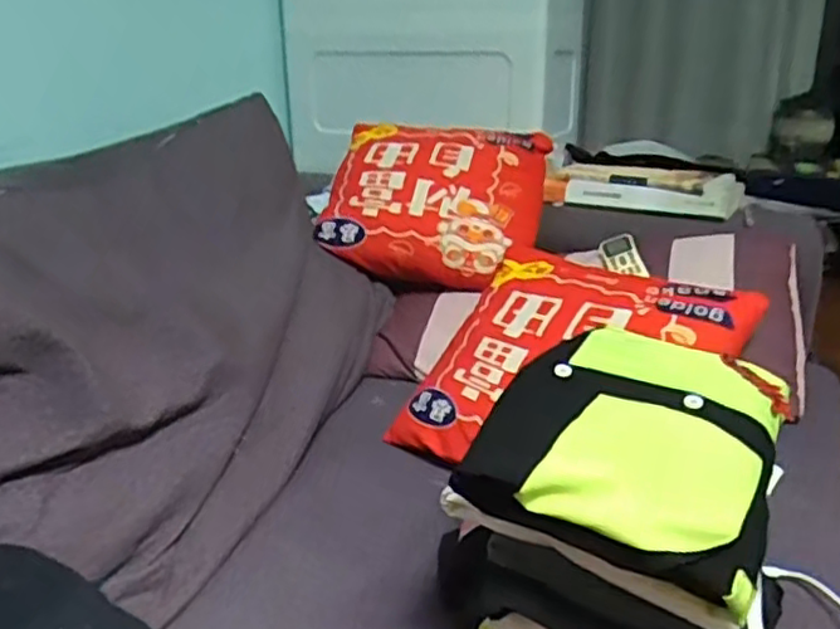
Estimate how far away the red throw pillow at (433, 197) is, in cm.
123.7
